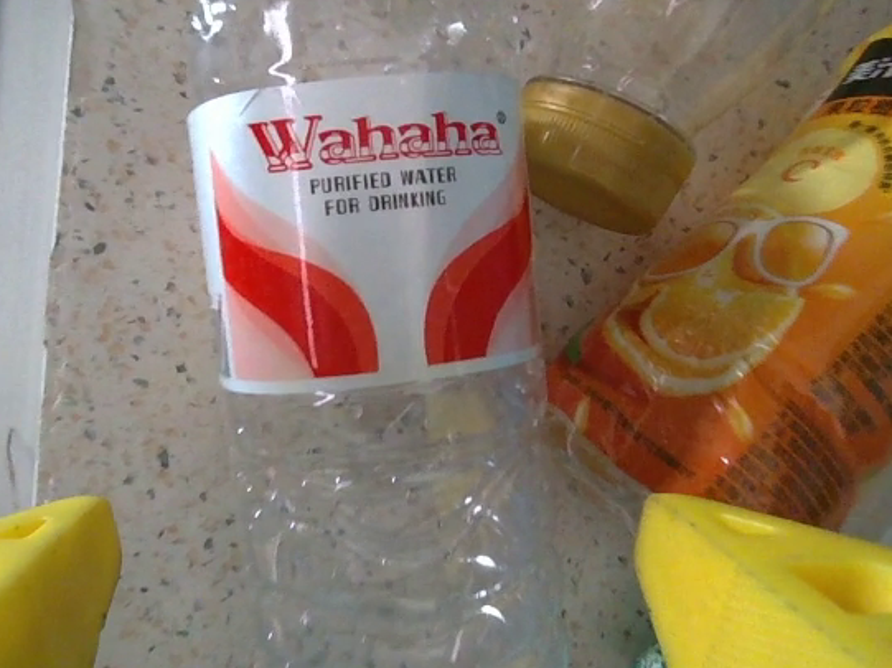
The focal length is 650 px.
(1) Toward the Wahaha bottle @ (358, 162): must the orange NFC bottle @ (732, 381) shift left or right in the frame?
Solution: left
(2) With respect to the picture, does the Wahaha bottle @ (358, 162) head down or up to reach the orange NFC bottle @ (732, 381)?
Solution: down
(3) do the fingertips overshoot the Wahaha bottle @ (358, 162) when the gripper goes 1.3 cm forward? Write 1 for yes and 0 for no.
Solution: 0
